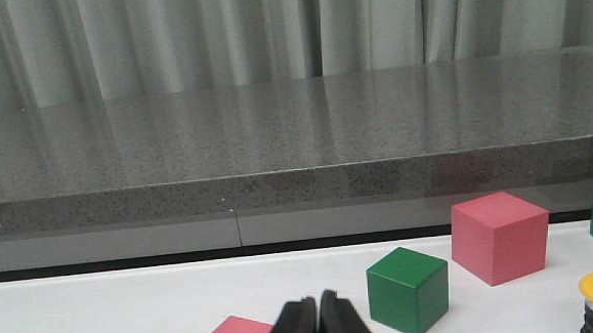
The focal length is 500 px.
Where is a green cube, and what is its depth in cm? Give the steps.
Position in the image: (408, 280)
Opposite edges: (368, 292), (448, 292)
Size in the image = 448 - 368 = 80 px
True size ≈ 6.6 cm
Distance from the camera = focal length · true size / size in the image = 500 · 6.6 / 80 = 41.2 cm
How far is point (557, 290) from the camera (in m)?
0.443
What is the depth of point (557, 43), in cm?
108.5
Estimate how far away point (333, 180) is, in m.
0.528
